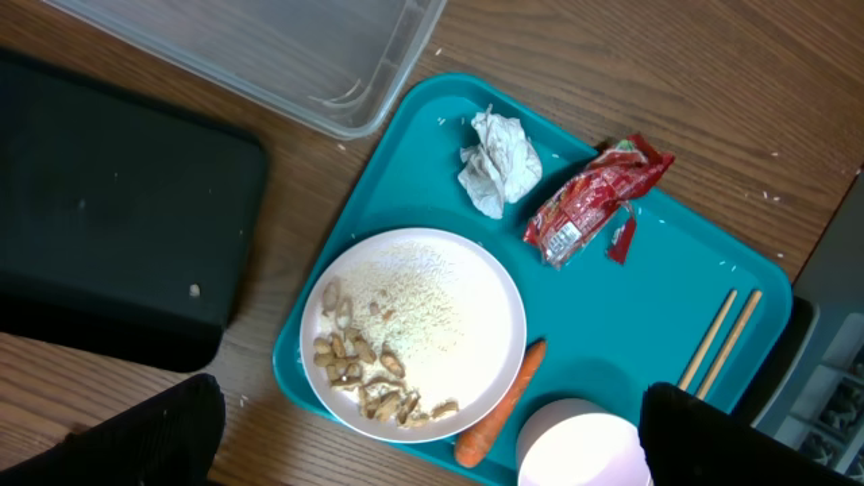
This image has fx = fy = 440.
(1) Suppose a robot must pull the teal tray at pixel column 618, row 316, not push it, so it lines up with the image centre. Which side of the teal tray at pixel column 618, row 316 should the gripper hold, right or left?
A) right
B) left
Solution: B) left
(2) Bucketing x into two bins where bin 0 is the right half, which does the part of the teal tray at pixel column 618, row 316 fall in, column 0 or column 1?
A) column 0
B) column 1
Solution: A) column 0
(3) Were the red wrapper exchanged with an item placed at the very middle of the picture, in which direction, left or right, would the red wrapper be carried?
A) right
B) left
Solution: B) left
